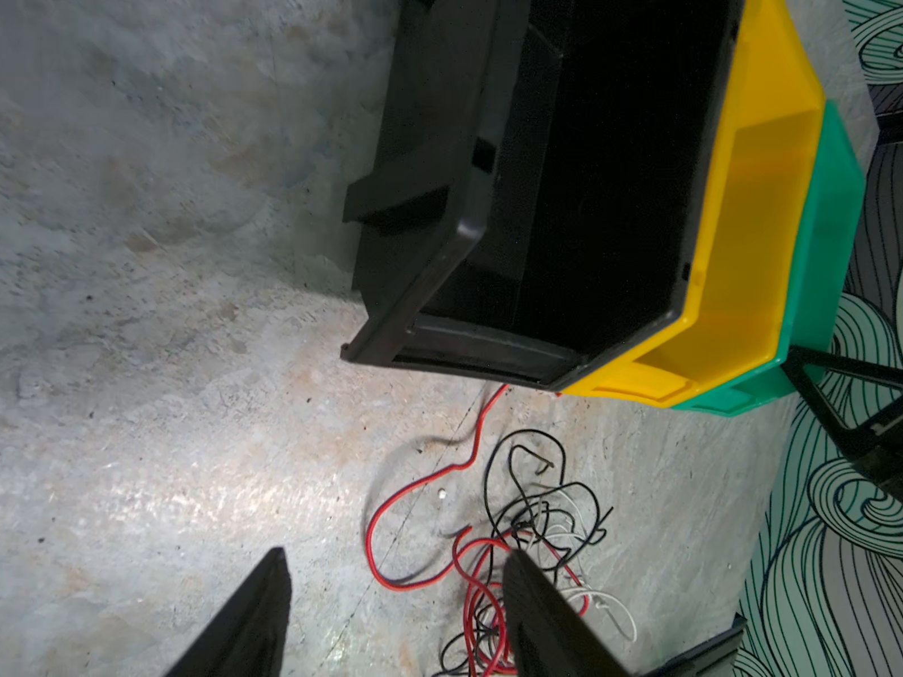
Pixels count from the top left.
Q: After flipping this image so left swaps with right, is the yellow bin at (721, 339) on the right or left? Answer in JSON.
A: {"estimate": "left"}
Q: Was the camera aimed too far left to have the yellow bin at (721, 339) centred? Answer in JSON.
A: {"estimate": "yes"}
Q: Should the operator aim the camera further left or right to push the green plastic bin at (838, 184) out of the frame sooner? Answer in JSON.
A: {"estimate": "left"}
